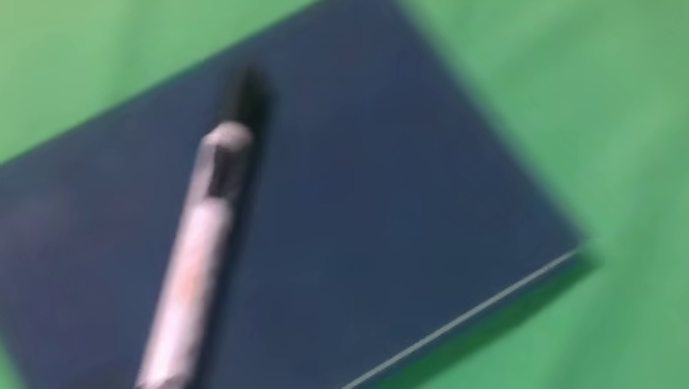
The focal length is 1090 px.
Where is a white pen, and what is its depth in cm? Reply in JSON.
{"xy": [169, 368], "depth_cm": 38.7}
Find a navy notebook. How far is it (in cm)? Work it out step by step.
Position in the image: (396, 224)
Edges: (18, 370), (487, 126)
Span in the image = sqrt((487 - 18)**2 + (370 - 126)**2) = 529 px
True span ~ 20.7 cm
Distance from the camera = focal length * true span / span in the image = 1090 * 20.7 / 529 = 42.7 cm
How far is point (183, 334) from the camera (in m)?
0.394
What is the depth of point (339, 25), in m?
0.465
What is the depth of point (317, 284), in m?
0.417
